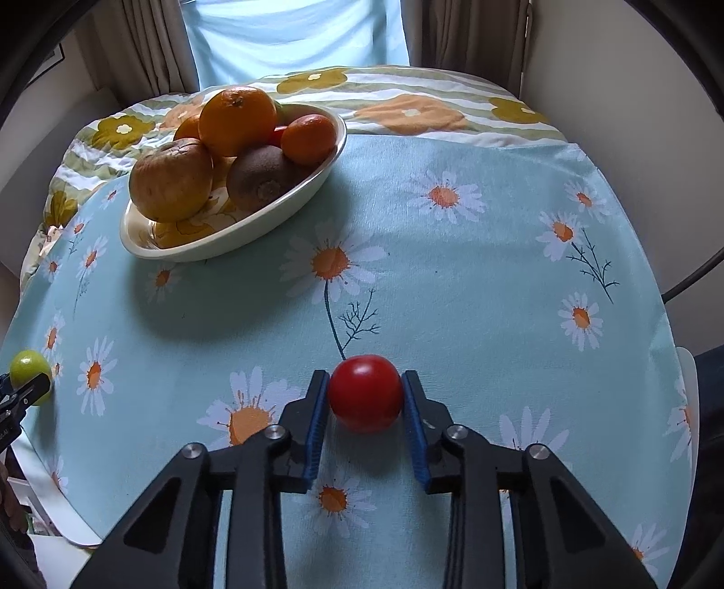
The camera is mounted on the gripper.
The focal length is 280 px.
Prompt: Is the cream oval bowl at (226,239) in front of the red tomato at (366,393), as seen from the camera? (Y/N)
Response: N.

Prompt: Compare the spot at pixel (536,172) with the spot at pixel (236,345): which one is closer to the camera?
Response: The spot at pixel (236,345).

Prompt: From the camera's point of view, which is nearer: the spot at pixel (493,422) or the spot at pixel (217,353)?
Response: The spot at pixel (493,422).

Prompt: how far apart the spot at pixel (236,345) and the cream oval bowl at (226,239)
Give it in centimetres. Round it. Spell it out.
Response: Six centimetres.

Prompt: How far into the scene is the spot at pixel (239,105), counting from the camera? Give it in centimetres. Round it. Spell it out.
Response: Fourteen centimetres.

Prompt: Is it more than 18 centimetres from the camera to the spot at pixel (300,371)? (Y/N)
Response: N.

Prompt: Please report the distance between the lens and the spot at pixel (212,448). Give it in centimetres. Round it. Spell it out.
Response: Twelve centimetres.

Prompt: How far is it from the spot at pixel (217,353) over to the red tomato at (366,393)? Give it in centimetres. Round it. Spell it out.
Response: Nine centimetres.

